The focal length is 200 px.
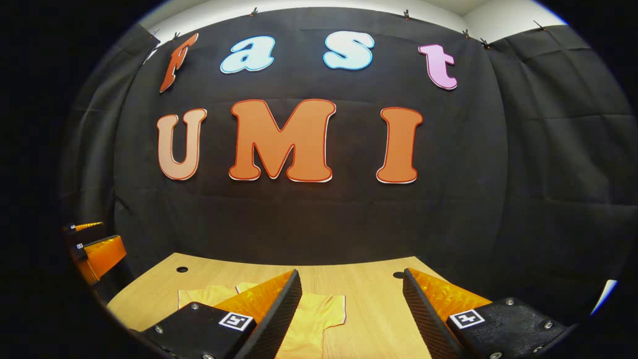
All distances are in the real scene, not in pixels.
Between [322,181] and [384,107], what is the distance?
0.36 meters

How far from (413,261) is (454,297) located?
2.391ft

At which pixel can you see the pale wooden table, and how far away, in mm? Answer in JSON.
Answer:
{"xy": [371, 329], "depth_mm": 319}

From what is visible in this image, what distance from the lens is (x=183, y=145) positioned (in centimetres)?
61.8

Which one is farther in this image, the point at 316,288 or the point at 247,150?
the point at 247,150

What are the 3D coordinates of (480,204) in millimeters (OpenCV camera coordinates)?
(681, 117, 638)

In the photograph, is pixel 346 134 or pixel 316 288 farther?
pixel 346 134

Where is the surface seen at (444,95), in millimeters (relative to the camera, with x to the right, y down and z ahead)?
(479, -386, 604)

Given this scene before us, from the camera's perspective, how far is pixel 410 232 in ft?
2.27

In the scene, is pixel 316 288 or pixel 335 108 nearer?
pixel 316 288

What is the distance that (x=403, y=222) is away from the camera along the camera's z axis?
2.249ft

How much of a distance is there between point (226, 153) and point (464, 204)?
3.095 ft

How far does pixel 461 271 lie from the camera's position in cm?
64.5

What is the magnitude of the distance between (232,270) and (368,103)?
0.84 metres

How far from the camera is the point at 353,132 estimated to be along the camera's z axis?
0.63 metres

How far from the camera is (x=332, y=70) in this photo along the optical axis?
1.972ft

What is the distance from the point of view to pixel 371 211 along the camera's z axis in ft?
2.22

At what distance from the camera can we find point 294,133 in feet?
2.08
